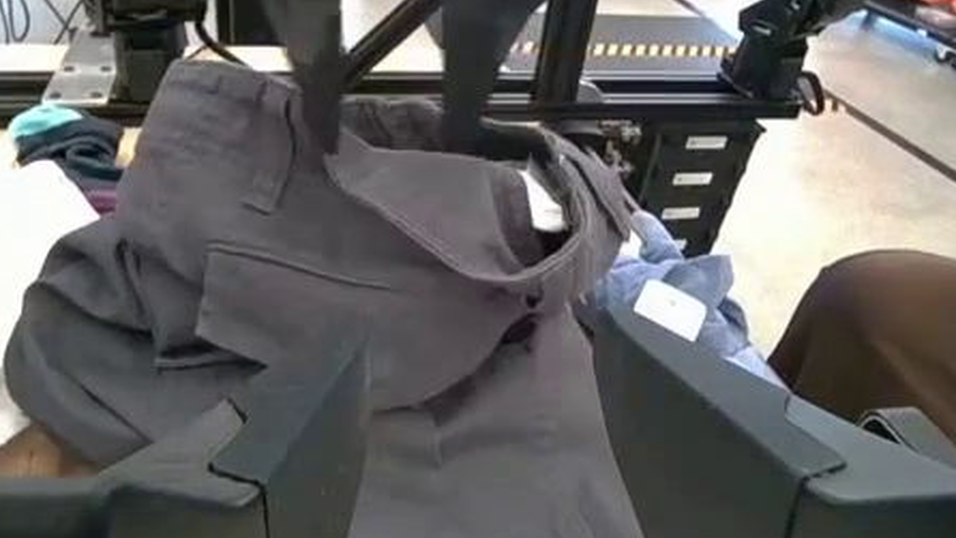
Does the end effector need a leftward or rightward shift to align with the white garment at 31,208?
Options: left | right
left
How much approach distance remains between the fingertips and the dark grey garment at 269,236?
Options: 8 cm | 4 cm | 14 cm
14 cm
how much further forward from the jaw tips to the white garment at 31,208
Options: 58 cm | 28 cm | 120 cm
28 cm
